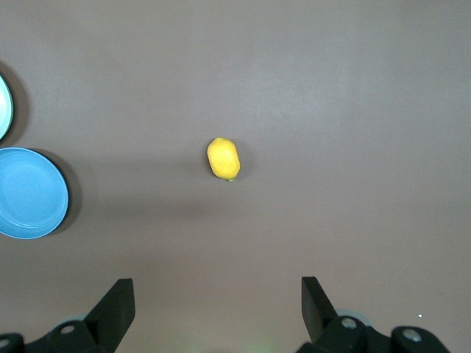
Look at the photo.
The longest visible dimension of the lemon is 8.7 centimetres.
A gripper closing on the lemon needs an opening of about 5.6 centimetres.
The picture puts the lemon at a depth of 56.1 centimetres.
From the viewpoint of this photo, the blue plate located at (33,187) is 60.8 centimetres away.
